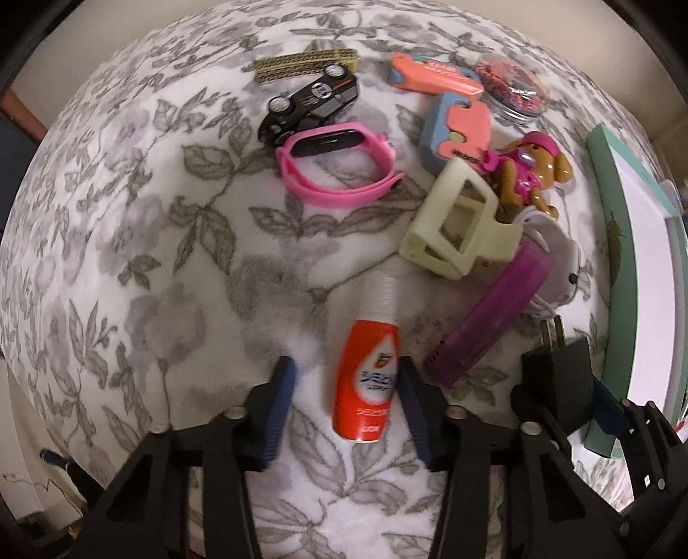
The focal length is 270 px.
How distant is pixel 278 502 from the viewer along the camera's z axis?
11.2 centimetres

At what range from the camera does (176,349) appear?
12.5cm

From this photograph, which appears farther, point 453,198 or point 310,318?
point 310,318

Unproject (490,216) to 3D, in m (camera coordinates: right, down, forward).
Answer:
(0.073, -0.039, 0.112)

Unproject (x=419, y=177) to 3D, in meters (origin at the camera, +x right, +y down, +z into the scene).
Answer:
(0.045, -0.069, 0.138)

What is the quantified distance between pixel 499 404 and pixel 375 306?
0.092 meters

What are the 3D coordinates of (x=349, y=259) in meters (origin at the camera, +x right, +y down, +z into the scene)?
(0.003, -0.018, 0.132)

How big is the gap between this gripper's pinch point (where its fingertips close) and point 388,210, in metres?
0.084

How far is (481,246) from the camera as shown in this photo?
0.110m

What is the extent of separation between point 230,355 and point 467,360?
11.7cm

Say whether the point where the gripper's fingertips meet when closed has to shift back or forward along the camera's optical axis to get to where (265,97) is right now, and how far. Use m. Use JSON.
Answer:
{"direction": "forward", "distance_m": 0.020}

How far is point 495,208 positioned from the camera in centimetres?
11.3

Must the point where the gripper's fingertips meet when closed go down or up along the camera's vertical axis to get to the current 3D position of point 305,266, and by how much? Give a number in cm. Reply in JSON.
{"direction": "up", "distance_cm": 4.9}

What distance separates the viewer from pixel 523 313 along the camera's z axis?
0.400 feet

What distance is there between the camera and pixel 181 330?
127 mm

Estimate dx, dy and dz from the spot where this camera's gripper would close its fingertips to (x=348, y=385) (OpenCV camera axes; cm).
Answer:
(0.2, 0.3, -2.4)

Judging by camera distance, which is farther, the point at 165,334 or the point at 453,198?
the point at 165,334

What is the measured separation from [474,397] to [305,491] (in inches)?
4.10

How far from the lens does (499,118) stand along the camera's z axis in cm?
14.7

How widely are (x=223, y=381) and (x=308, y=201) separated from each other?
10.5 centimetres

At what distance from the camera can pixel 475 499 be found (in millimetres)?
42

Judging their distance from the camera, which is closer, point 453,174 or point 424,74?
point 453,174

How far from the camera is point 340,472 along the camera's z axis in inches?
4.56

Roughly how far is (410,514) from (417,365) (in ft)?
0.305

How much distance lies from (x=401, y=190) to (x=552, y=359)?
0.396 ft
